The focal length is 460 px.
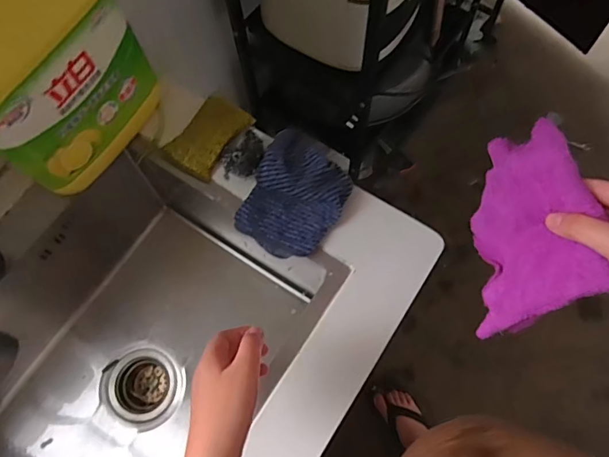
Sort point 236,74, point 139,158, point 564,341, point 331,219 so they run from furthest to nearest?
point 564,341 > point 236,74 > point 139,158 > point 331,219

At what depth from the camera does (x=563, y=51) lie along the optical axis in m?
1.449

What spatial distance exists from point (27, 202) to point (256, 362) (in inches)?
17.83

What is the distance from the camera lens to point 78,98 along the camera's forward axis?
522 millimetres

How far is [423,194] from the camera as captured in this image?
1.407m

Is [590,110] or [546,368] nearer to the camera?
[546,368]

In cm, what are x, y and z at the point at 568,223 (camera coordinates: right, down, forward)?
(20.4, -0.4, 35.7)

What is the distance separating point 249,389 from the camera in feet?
1.236

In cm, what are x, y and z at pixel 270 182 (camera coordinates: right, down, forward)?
(-4.2, -5.8, 58.1)

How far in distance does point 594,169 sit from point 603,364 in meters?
0.675

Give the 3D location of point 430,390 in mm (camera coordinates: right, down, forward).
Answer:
(322, 414, 1183)

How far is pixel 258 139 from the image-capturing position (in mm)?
620

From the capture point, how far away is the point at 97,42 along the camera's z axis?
51.6 centimetres

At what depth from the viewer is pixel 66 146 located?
1.793 feet

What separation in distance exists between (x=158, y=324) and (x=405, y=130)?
921 millimetres

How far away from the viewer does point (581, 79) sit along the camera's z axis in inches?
58.40

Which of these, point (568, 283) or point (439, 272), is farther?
point (439, 272)

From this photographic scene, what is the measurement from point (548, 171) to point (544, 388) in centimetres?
107.1

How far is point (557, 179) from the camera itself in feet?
1.238

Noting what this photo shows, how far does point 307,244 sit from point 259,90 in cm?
58.3

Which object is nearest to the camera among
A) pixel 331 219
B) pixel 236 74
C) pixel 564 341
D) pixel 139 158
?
pixel 331 219

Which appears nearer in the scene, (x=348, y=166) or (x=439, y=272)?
(x=348, y=166)

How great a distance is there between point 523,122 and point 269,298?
1286 millimetres
